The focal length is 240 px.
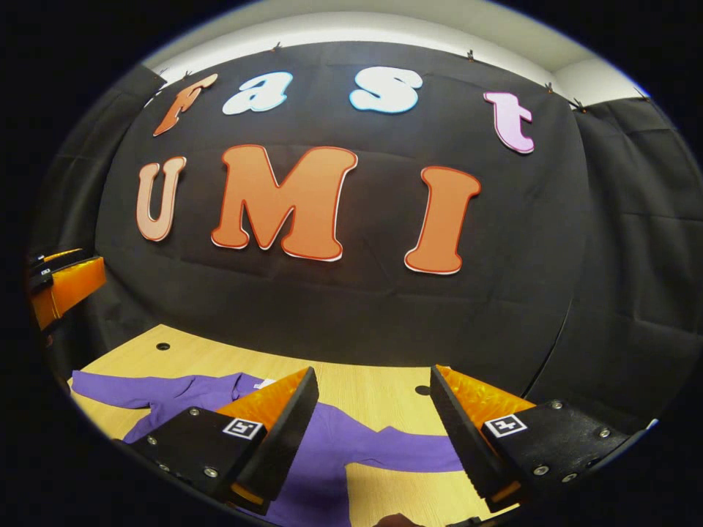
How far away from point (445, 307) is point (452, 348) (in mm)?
185

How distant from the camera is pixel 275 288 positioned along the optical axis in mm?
611

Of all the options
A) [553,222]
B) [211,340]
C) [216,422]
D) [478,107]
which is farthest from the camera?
[211,340]

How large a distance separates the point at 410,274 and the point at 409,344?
0.258 meters

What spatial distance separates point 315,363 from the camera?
2.200 ft

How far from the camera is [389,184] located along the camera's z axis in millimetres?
516

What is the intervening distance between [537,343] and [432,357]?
16.25 inches

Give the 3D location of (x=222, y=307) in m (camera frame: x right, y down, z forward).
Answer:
(-0.403, 0.148, 0.641)

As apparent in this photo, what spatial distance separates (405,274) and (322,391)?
409 mm

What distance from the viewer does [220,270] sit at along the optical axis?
23.80 inches

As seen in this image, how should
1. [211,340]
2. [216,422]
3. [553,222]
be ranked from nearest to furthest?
1. [216,422]
2. [553,222]
3. [211,340]

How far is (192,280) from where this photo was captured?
24.38 inches

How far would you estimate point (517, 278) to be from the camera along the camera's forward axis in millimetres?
571

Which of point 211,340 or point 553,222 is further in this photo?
point 211,340

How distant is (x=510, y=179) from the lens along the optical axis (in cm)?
50.0

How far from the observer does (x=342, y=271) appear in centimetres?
58.6

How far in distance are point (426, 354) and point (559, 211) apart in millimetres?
686

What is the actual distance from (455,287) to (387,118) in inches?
20.99

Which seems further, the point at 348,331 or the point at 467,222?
the point at 348,331

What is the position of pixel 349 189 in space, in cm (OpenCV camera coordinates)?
(-0.6, -19.3, 52.1)

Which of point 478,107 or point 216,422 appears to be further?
point 478,107

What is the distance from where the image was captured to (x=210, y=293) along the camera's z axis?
24.74 inches

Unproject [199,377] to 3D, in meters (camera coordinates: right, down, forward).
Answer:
(-0.412, 0.332, 0.457)
